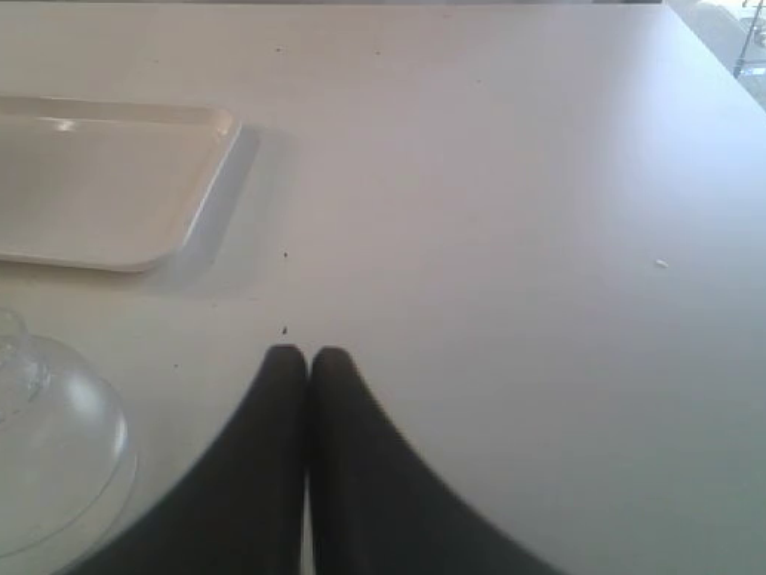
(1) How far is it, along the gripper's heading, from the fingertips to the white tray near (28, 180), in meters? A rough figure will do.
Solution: Around 0.34 m forward.
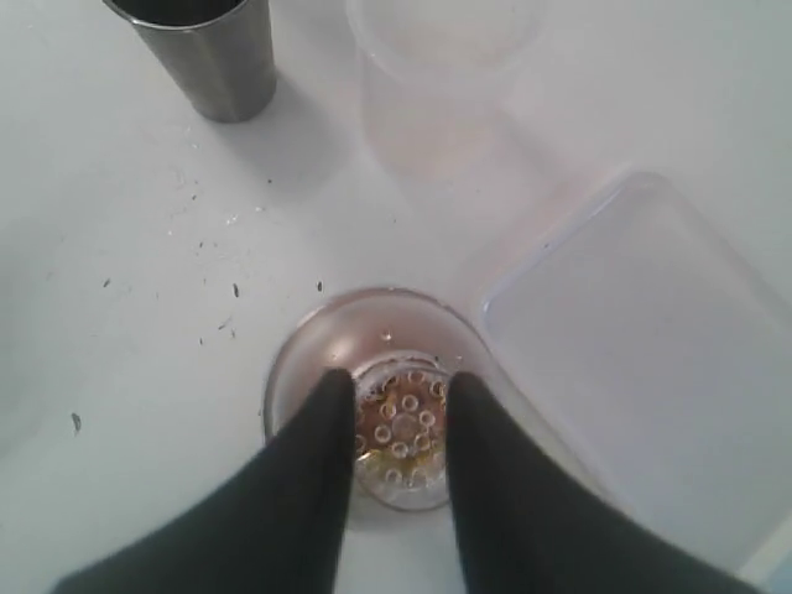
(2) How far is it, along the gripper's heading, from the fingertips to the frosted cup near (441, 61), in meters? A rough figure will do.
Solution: Around 0.22 m forward.
